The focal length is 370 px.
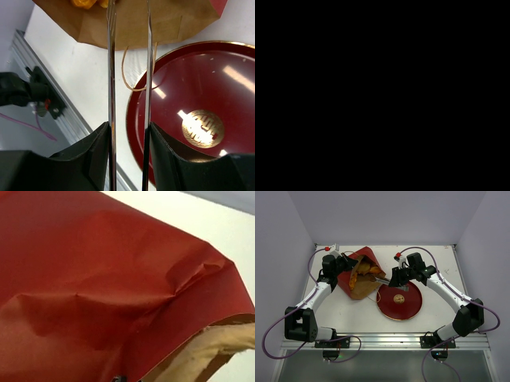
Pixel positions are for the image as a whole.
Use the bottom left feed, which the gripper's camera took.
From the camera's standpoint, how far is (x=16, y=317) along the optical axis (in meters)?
0.22

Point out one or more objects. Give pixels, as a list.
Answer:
- cord handle (221, 346)

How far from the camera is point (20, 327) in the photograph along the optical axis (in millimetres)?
215

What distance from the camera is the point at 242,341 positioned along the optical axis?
94mm

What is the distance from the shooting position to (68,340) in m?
0.22

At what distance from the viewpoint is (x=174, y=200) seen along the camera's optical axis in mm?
635

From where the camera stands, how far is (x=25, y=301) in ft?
0.71

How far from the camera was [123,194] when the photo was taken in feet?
1.83

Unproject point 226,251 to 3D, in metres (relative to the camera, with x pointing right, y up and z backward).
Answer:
(0.186, 0.066, -0.681)

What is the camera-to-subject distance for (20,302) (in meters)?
0.22
